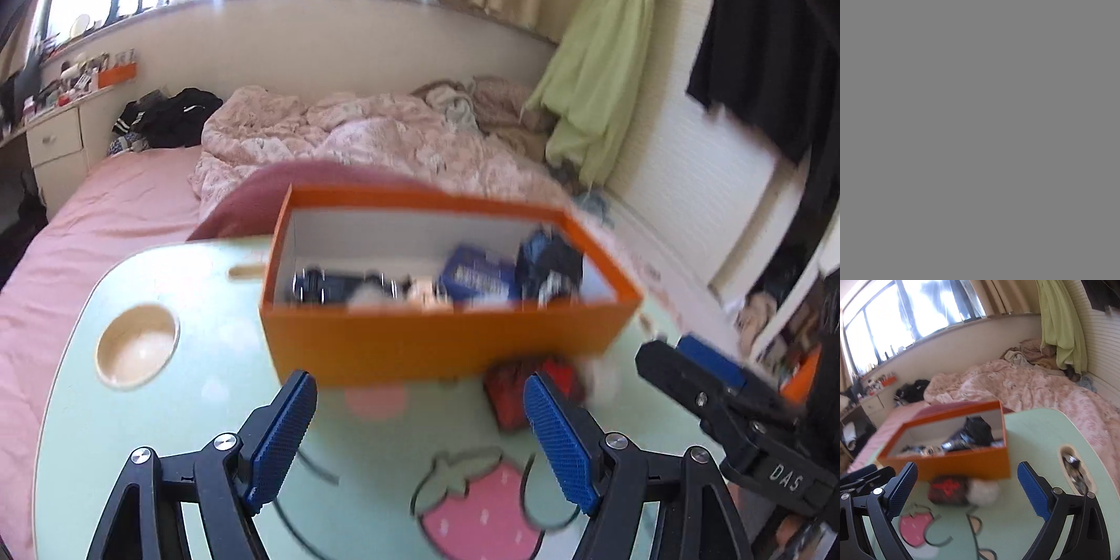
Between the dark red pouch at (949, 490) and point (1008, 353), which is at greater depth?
Point (1008, 353)
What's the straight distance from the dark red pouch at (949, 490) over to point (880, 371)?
1.853 m
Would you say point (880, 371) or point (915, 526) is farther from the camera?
Point (880, 371)
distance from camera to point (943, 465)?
0.163 m
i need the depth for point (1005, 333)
1.054 m
